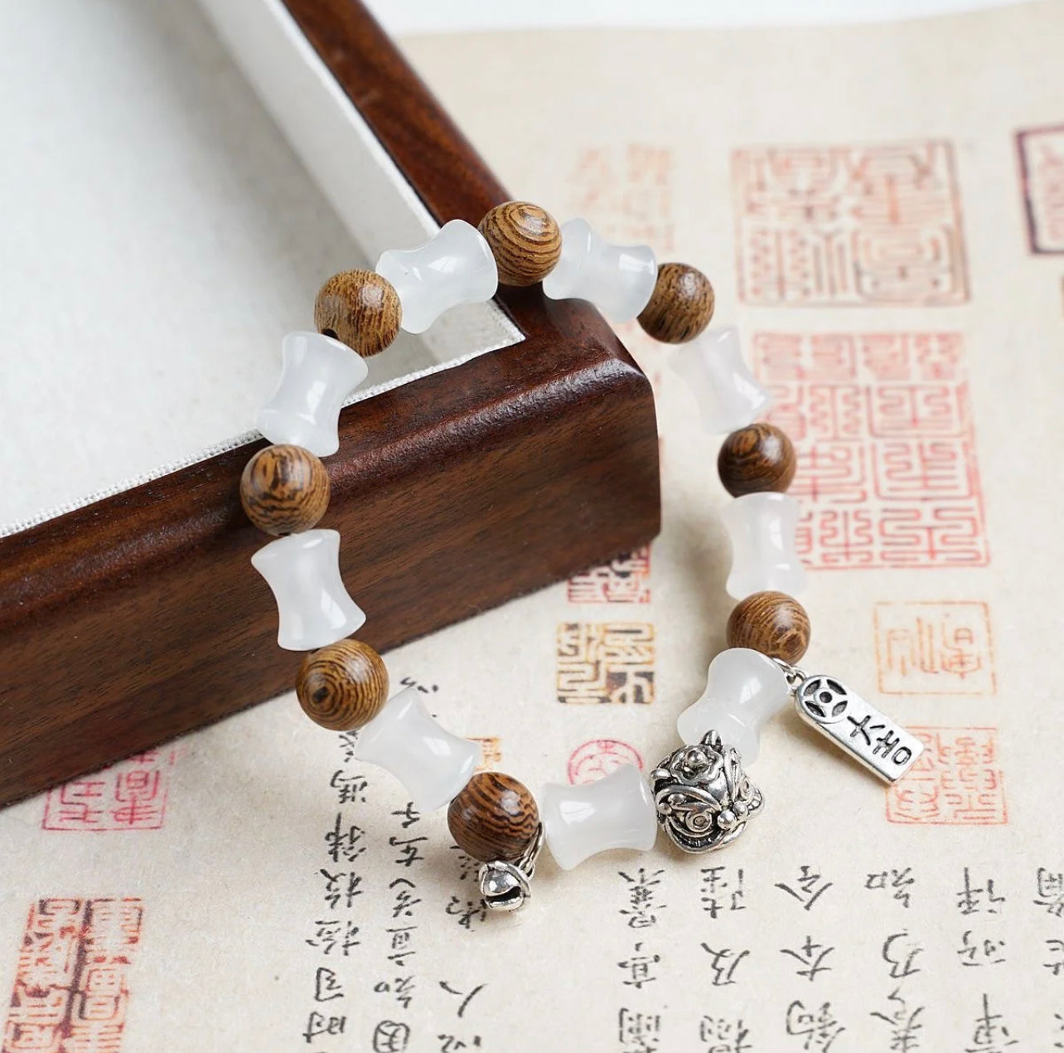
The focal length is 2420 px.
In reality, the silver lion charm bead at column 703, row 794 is 10 mm wide.
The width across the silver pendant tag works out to 5 mm.
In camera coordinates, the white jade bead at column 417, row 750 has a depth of 215 mm.
